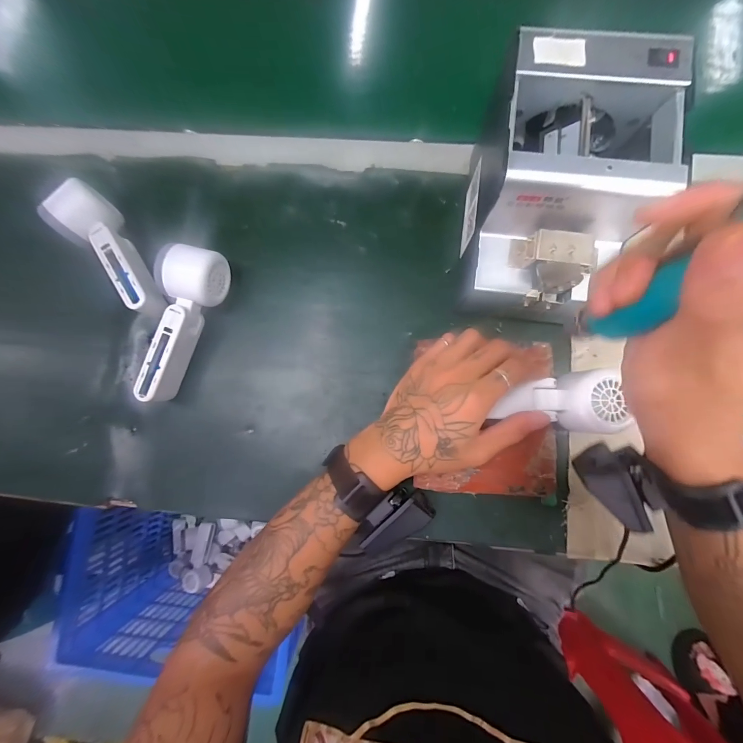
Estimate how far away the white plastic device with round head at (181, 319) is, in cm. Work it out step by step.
Endpoints: (189, 245), (162, 402)
Physical size: about 16.8 cm
Apparent size = sqrt((189 - 162)^2 + (402 - 245)^2) = 159 px
Focal length: about 340 px
Distance = focal length * physical size / apparent size = 340 * 16.8 / 159 = 35.9 cm
